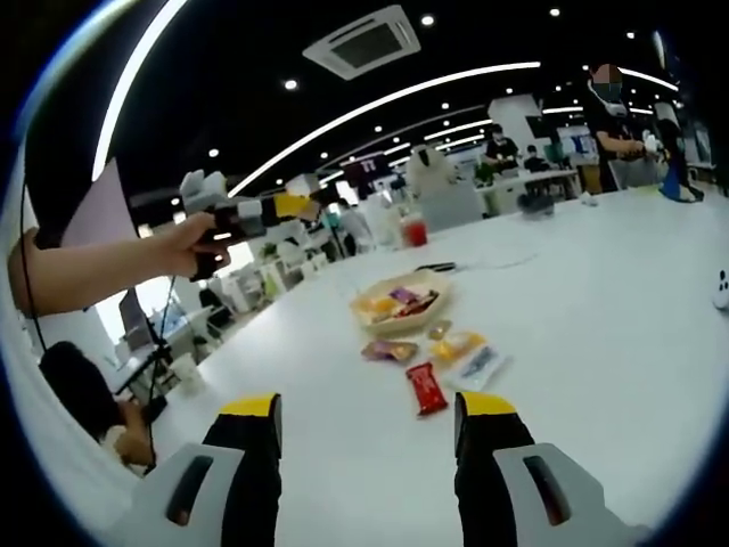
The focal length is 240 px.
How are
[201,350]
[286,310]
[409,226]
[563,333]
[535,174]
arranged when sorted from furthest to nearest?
[535,174]
[201,350]
[409,226]
[286,310]
[563,333]

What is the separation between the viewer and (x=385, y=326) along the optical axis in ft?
1.297

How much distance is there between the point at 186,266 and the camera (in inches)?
10.09

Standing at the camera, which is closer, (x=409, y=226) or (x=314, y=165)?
(x=409, y=226)

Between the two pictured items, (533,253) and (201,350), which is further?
(201,350)

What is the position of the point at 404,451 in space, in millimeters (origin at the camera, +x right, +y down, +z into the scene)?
(34, 162, 189)

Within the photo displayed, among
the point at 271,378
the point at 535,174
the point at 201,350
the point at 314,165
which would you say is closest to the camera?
the point at 271,378

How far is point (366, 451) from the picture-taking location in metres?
0.203

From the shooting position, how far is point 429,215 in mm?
1601

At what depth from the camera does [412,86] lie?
2732mm

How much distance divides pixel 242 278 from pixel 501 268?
4.682 m

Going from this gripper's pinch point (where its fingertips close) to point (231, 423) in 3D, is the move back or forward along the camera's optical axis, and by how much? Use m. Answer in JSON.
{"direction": "back", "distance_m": 0.058}

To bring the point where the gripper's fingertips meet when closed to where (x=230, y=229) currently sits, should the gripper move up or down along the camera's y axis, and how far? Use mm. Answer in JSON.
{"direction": "up", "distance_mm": 128}

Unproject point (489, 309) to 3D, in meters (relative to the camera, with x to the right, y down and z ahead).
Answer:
(0.195, 0.043, 0.357)

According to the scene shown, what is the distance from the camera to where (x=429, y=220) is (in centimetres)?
160.6

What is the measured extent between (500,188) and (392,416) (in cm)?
280.4

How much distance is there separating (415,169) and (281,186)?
4.091 meters

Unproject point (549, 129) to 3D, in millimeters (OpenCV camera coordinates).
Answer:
(2623, -2234, 2223)

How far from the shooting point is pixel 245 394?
374 millimetres

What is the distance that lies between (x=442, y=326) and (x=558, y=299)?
19.8cm

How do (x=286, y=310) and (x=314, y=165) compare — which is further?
(x=314, y=165)

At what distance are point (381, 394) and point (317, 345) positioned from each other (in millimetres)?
226

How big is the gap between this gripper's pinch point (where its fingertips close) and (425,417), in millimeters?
136

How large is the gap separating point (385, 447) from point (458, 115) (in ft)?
21.644

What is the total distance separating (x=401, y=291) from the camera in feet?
1.671

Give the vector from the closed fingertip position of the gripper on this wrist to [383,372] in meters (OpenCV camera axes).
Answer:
(0.008, 0.069, 0.194)

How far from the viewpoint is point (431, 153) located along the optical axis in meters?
2.170
